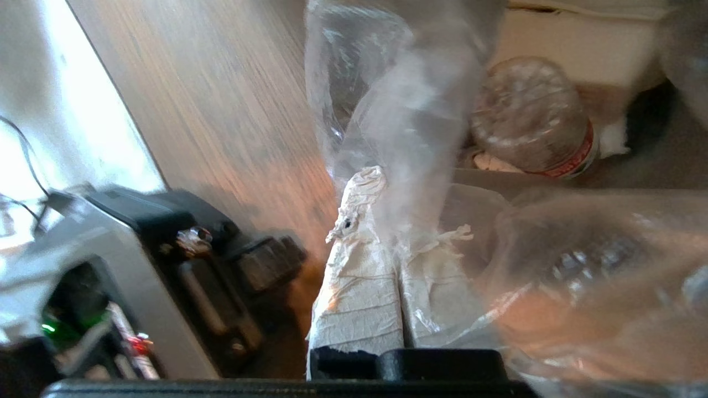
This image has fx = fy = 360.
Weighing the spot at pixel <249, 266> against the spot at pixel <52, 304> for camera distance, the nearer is the spot at pixel <249, 266>.
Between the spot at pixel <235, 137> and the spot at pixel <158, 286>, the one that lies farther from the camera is the spot at pixel <235, 137>.
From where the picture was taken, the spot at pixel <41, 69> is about 90 cm away.
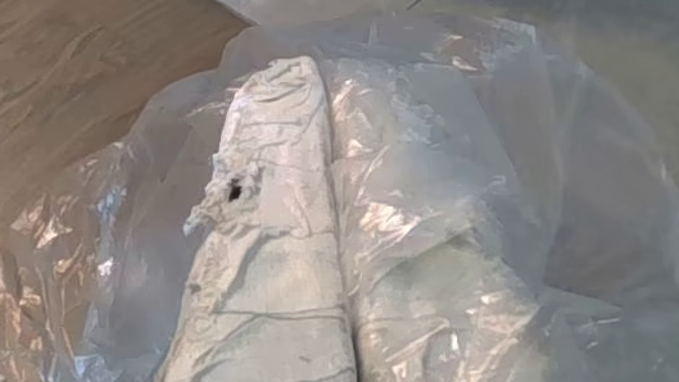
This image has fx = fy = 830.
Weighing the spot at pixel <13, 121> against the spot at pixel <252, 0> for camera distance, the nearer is the spot at pixel <13, 121>.
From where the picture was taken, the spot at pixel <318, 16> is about 111 cm away.
